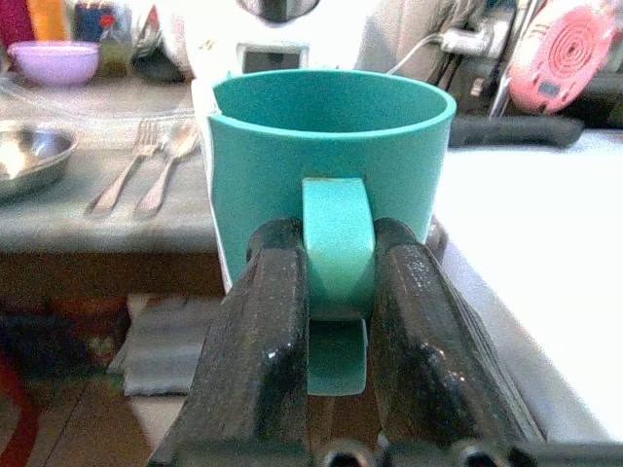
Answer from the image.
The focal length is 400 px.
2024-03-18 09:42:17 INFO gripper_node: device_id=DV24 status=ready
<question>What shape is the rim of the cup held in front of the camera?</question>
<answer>Round</answer>
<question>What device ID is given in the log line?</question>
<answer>The device ID is DV24.</answer>
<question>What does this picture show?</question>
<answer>A gripper with dark fingers is holding a teal cup by its handle, with a cluttered counter behind it.</answer>
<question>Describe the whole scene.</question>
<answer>A dark two-fingered gripper holds a teal mug by the handle in the middle of the view. Behind it is a blurry counter with a fork, another utensil, a metal bowl and a purple bowl. A bright white surface is on the right, with a round pink object above it.</answer>
<question>Does the gap between the lens and the surface at (216, 129) exceed 20 cm? (Y/N)</question>
<answer>N</answer>
